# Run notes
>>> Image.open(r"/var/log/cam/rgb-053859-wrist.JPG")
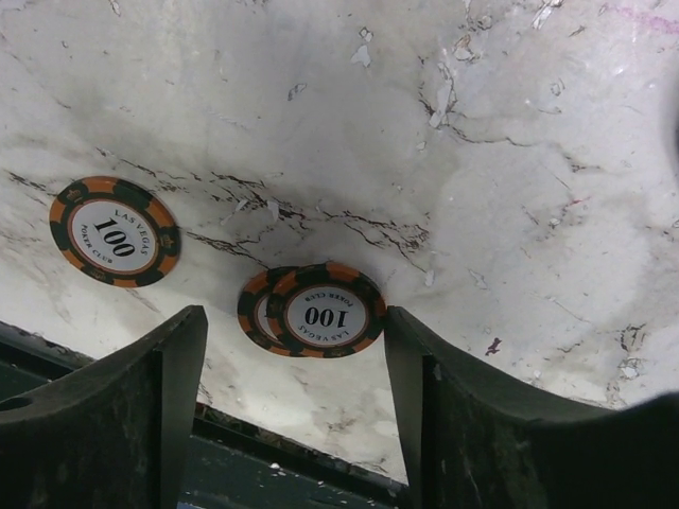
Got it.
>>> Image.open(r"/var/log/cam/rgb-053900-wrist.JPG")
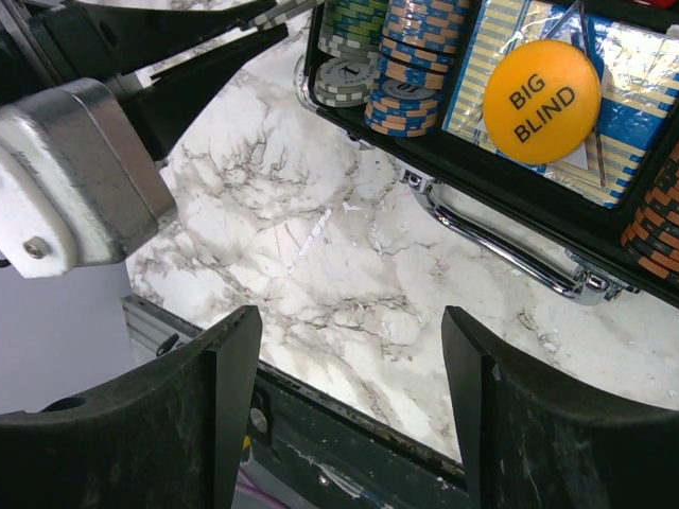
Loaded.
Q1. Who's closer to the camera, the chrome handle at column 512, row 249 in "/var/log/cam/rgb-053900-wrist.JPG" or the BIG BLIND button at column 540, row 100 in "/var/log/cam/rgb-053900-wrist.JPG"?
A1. Going with the BIG BLIND button.

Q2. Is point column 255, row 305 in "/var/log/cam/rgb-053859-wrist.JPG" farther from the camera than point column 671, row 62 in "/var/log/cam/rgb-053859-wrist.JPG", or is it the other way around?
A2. Point column 255, row 305 in "/var/log/cam/rgb-053859-wrist.JPG" is further.

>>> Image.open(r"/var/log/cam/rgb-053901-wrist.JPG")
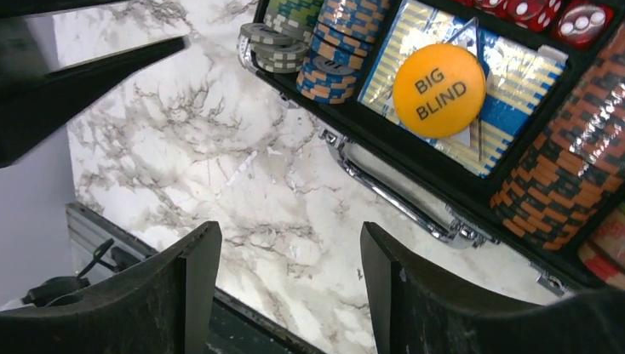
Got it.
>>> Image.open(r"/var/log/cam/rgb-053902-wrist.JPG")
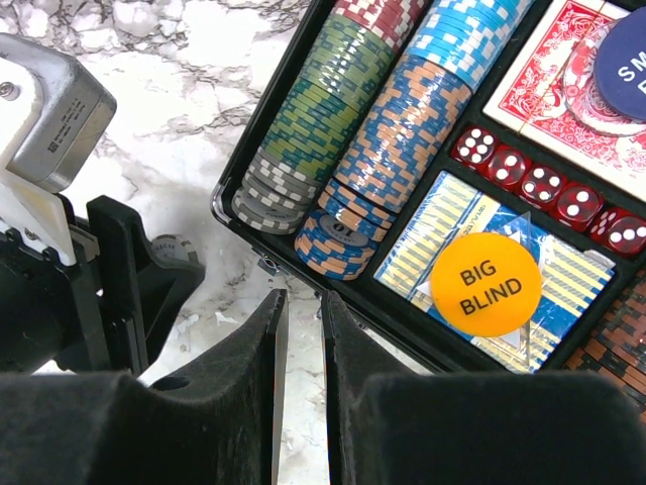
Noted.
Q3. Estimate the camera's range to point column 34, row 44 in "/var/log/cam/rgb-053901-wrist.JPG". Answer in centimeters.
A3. I'd say 19.4 centimetres.

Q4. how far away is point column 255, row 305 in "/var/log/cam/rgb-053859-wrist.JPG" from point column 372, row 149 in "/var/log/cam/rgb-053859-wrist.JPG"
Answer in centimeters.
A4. Roughly 6.6 centimetres.

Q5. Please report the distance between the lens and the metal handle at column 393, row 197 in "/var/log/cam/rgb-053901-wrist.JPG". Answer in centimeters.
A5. Roughly 25.6 centimetres.

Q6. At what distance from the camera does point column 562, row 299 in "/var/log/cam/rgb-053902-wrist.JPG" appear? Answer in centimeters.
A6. Approximately 20.2 centimetres.

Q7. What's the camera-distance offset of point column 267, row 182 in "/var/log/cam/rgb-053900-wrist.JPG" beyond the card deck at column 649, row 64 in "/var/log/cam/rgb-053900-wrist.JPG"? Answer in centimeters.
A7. Around 23.8 centimetres, I think.

